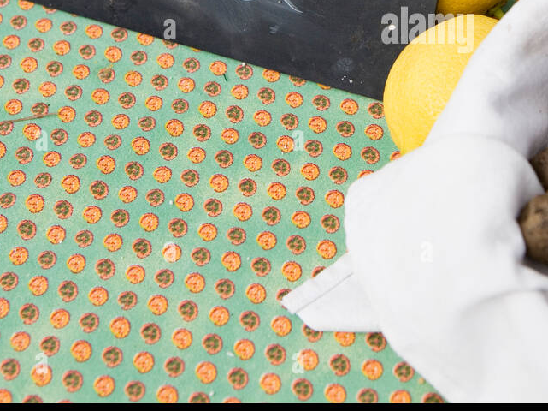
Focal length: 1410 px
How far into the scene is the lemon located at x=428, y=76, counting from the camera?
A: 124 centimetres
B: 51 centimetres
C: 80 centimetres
B

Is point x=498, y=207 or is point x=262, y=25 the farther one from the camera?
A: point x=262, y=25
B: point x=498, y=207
A

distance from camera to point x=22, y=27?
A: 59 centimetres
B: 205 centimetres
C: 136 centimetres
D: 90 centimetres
A

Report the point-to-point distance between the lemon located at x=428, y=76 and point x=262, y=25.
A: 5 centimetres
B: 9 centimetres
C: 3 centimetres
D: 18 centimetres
B

